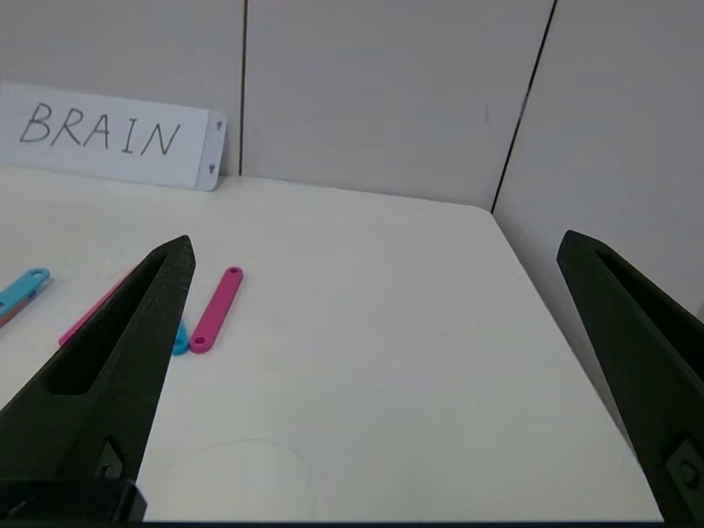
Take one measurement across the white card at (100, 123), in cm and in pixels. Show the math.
Physical size ≈ 11.7 cm
Opposite edges: (93, 175), (104, 96)
Size in pixels = √((104 − 93)² + (175 − 96)²) = 80 px
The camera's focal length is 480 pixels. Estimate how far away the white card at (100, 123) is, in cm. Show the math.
Depth = focal length × physical size / size in pixels = 480 × 11.7 / 80 = 70.2 cm
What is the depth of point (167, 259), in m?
0.111
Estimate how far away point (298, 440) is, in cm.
32.8
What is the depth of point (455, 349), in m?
0.437
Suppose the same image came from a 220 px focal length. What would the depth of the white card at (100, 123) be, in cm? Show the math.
Depth = focal length × physical size / size in pixels = 220 × 11.7 / 80 = 32.2 cm
